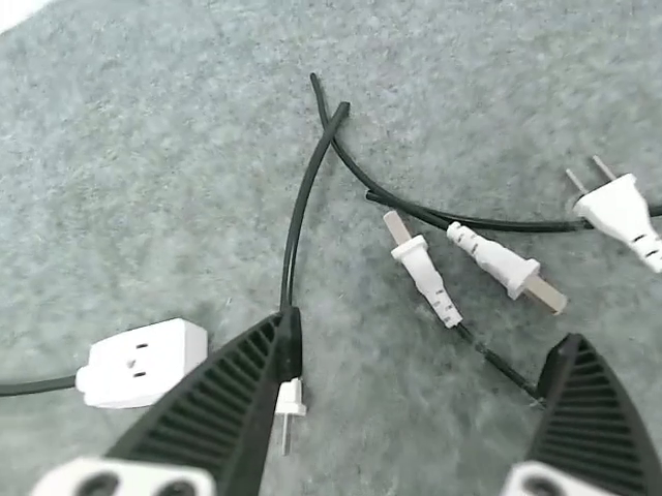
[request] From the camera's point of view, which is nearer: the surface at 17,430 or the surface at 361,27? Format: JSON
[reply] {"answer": "surface at 17,430"}
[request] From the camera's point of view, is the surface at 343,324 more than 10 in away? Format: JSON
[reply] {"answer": false}
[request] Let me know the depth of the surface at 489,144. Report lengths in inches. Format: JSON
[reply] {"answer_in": 8.4}
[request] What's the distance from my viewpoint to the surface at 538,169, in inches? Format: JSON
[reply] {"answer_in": 8.1}
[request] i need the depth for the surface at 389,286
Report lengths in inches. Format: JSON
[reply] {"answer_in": 7.9}
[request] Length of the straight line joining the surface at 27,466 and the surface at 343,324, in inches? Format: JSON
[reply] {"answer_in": 6.0}
